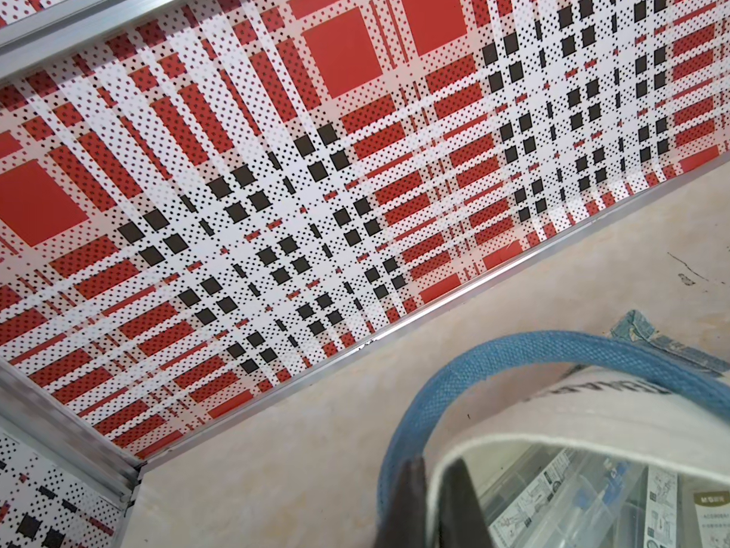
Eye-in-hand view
The point at (175, 246) — depth, in cm? Roughly is fine. Format: JSON
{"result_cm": 55}
Depth to the point at (33, 2), please. I need it in cm. Roughly is fine. Format: JSON
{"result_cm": 40}
How far are the point at (219, 108) and the point at (480, 302) from each other, in cm? Roughly is fine. Format: JSON
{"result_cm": 41}
Find the distance between the point at (157, 479) and the camera. I need it in cm. Roughly is fine. Format: JSON
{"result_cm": 62}
